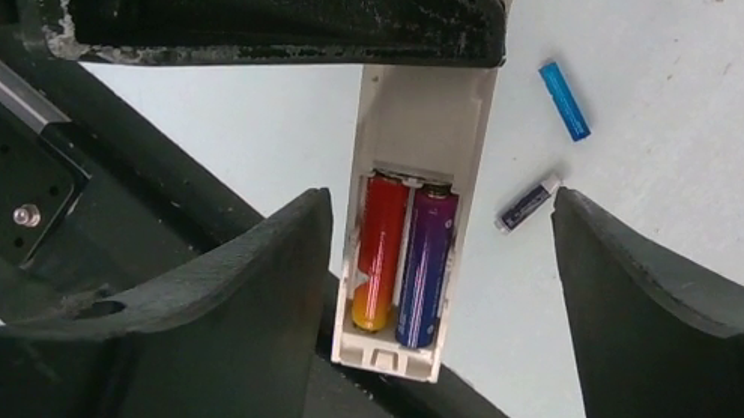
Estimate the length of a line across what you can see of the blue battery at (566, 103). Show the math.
Physical span: about 4.3 cm
Endpoints: (546, 63), (583, 137)
Apparent span = sqrt((583 - 546)^2 + (137 - 63)^2) = 83 px
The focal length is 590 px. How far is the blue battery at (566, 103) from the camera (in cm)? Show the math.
Depth = focal length * physical span / apparent span = 590 * 4.3 / 83 = 30.6 cm
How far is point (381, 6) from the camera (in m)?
0.115
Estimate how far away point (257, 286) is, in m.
0.096
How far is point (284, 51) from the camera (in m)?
0.115
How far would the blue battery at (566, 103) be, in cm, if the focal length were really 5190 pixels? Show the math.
Depth = focal length * physical span / apparent span = 5190 * 4.3 / 83 = 268.9 cm
